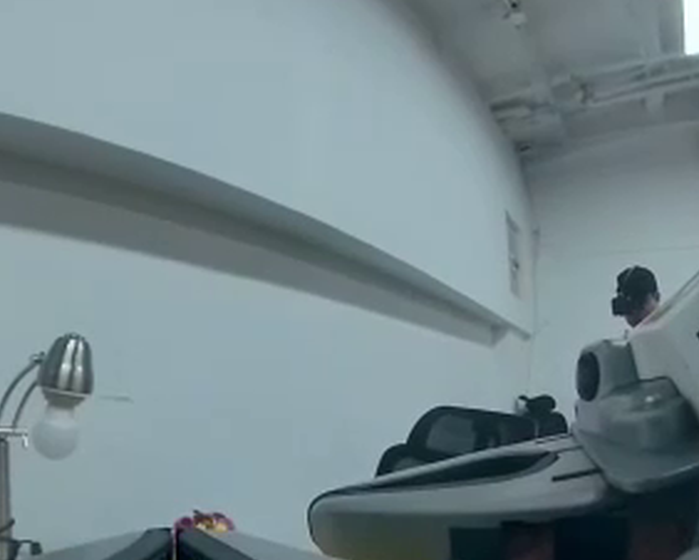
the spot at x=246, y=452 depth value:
0.93 m
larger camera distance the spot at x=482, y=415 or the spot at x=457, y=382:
the spot at x=457, y=382
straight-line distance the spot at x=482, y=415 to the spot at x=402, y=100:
1.24 m
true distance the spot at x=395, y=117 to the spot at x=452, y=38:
1.25 m
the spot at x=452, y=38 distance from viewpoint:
2.32 m
